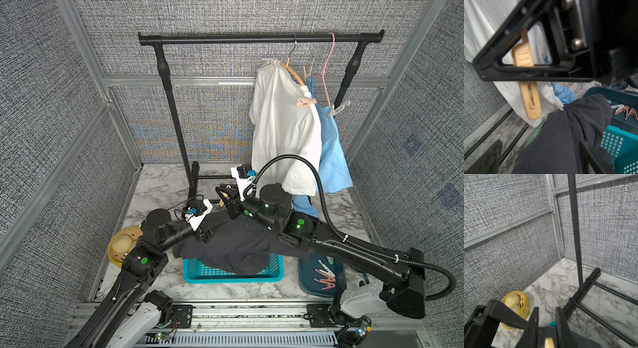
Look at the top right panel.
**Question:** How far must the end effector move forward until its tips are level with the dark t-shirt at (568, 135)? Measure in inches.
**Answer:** 5.5 inches.

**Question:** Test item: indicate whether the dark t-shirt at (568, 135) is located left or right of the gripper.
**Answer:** Right.

